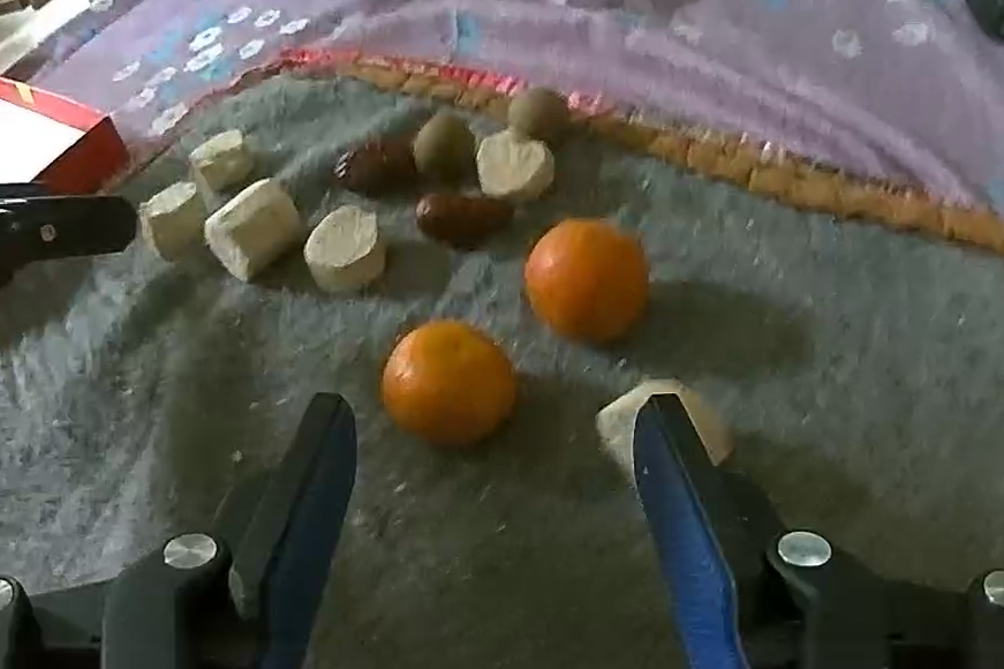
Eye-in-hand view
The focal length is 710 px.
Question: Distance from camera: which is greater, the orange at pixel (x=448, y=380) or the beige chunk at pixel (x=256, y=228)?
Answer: Between the orange at pixel (x=448, y=380) and the beige chunk at pixel (x=256, y=228), the object deeper in the scene is the beige chunk.

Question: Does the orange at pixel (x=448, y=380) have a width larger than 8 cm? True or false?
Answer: False.

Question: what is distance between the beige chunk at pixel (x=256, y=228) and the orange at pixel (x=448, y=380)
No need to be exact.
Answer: The beige chunk at pixel (x=256, y=228) and the orange at pixel (x=448, y=380) are 0.10 m apart.

